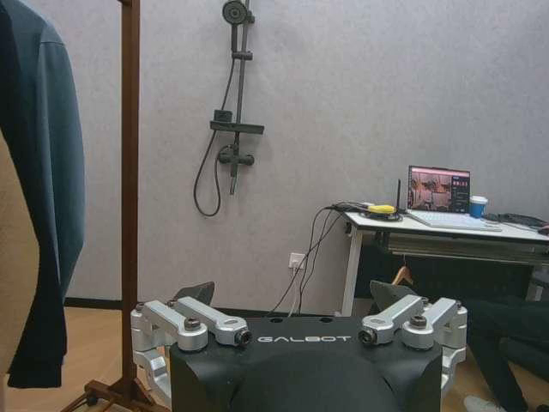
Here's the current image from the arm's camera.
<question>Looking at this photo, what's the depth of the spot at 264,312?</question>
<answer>2.021 metres.</answer>
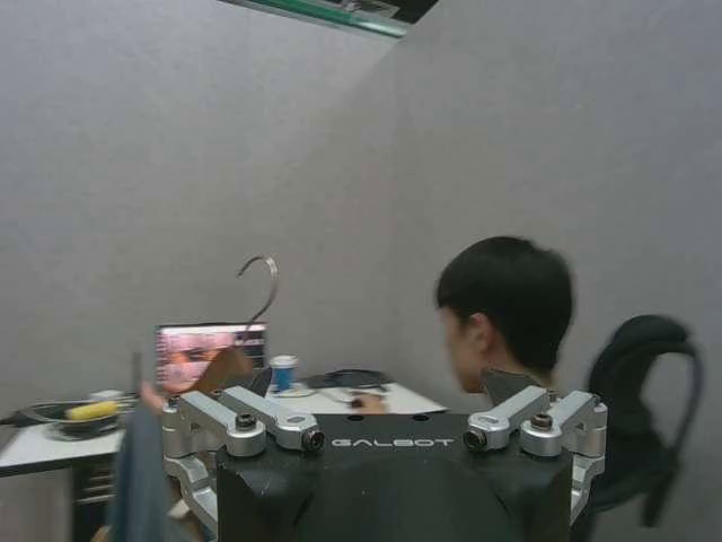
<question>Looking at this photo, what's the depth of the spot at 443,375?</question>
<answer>1.309 metres.</answer>
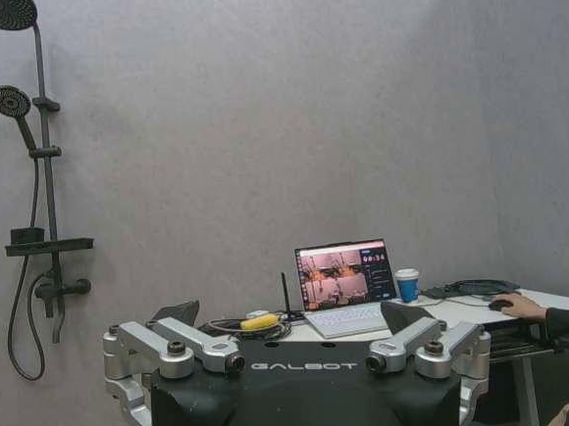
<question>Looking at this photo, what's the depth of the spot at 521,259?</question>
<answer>1.596 metres.</answer>
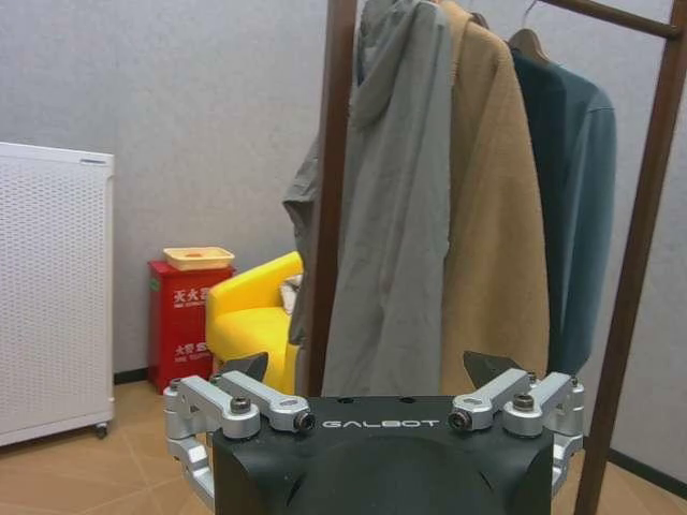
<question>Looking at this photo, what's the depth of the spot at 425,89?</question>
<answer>0.488 metres.</answer>
